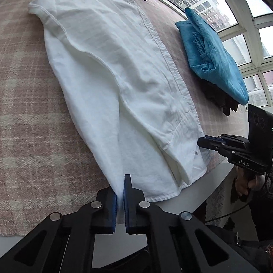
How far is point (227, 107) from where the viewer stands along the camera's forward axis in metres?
0.368

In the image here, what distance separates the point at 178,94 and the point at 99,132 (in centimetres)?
16.1

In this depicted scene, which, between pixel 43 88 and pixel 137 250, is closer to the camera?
pixel 43 88

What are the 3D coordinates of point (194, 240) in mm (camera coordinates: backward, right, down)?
(-46, 30, 49)

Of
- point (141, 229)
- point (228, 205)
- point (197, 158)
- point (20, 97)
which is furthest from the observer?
point (228, 205)

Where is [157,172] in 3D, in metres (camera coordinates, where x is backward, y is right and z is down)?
(-0.157, 0.025, 0.043)

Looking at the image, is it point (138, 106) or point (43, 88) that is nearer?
point (43, 88)

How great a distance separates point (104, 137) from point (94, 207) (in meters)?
0.060

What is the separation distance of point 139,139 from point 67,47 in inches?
5.32

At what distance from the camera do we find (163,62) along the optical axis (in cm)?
21.4

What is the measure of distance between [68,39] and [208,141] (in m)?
0.257

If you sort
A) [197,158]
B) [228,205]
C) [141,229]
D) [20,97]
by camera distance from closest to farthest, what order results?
[141,229] < [20,97] < [197,158] < [228,205]

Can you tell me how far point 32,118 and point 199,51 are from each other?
370 millimetres

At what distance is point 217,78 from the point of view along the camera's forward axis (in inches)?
9.41

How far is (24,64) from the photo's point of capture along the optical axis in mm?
91

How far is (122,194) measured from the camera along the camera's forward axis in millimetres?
99

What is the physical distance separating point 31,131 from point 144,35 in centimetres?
24.7

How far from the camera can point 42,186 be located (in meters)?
0.094

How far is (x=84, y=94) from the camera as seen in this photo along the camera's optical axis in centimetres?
11.2

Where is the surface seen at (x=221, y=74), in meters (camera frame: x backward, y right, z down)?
(-0.234, 0.195, -0.138)

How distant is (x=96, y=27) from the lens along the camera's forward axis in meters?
0.118

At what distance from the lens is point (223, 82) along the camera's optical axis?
251 millimetres

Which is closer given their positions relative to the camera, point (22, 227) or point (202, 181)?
point (22, 227)
